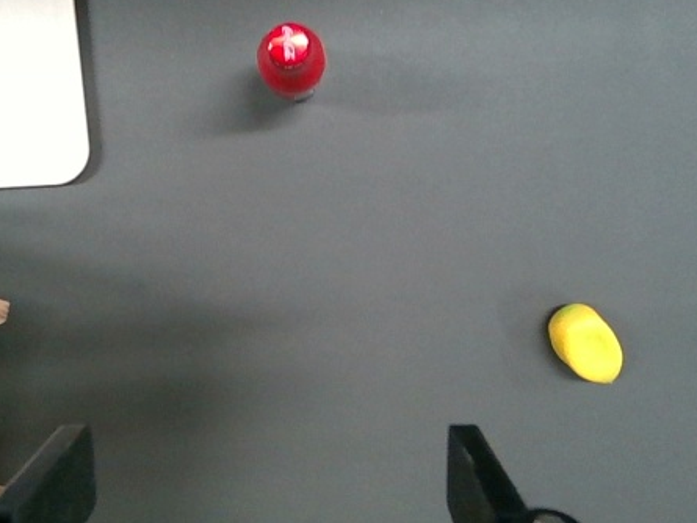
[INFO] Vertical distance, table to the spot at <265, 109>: 0.0cm.
